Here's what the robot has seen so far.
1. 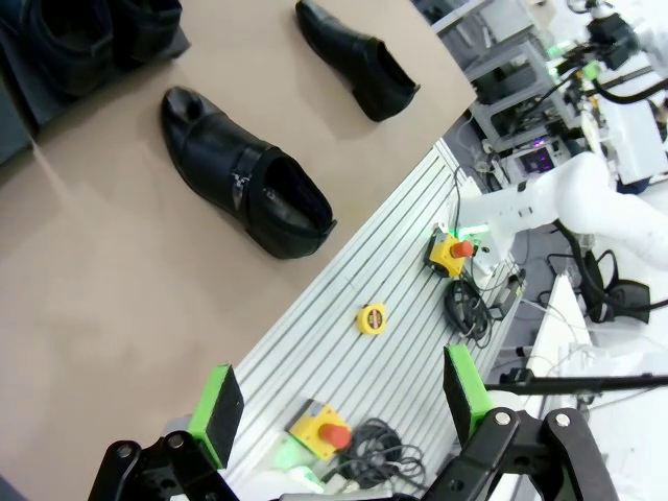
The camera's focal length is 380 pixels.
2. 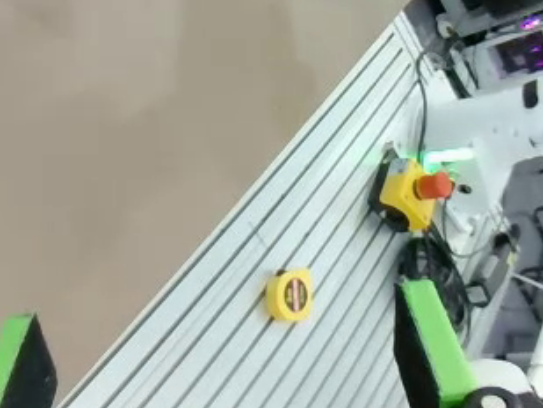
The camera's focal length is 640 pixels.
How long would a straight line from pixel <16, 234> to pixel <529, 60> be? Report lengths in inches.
110.2
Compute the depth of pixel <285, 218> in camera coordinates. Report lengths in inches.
30.3
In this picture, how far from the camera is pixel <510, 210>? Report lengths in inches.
116.2
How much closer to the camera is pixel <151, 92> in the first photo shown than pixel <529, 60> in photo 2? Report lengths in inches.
91.3
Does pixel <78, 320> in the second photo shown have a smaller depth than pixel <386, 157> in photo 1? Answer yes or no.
Yes.
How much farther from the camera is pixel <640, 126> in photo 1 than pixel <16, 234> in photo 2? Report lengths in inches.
56.0
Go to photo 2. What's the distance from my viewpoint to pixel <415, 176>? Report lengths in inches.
34.7
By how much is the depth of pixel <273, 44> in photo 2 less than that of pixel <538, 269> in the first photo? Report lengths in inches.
86.9
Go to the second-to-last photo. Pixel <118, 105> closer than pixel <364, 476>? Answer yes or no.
Yes.
